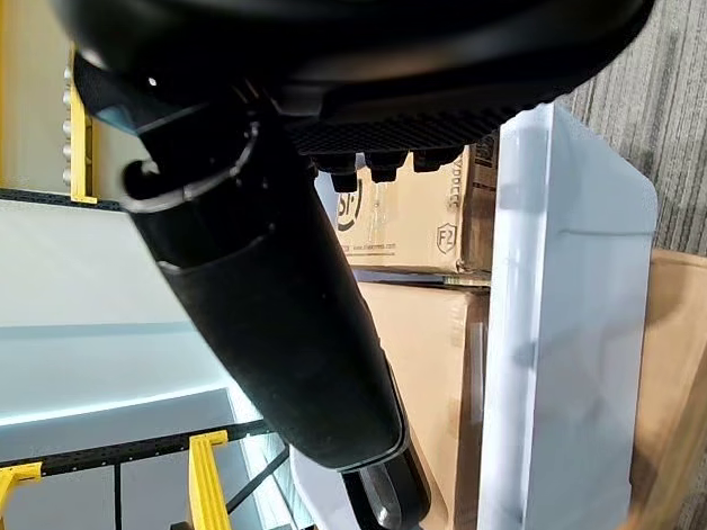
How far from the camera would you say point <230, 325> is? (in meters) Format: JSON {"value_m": 0.06}
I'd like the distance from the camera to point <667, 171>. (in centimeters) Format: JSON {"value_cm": 51}
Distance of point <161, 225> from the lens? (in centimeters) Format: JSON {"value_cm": 5}
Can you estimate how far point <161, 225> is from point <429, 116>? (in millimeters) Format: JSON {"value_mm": 48}
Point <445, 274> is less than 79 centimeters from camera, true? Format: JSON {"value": true}
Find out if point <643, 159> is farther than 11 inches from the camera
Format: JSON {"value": true}
